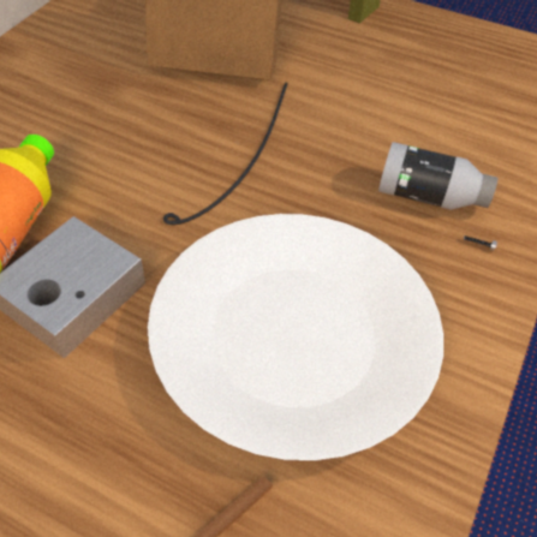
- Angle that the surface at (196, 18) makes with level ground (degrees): 72°
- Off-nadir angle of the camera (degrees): 39°
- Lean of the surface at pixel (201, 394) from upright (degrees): 65°
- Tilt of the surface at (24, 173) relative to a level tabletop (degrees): 43°
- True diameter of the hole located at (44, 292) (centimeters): 3 cm
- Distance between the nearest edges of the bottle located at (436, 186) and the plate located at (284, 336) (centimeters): 6 cm
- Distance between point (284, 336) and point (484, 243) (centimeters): 22 cm
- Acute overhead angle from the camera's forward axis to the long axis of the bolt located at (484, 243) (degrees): 73°
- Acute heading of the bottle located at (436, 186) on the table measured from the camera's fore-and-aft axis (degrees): 75°
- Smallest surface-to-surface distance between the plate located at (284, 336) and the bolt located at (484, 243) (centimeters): 8 cm
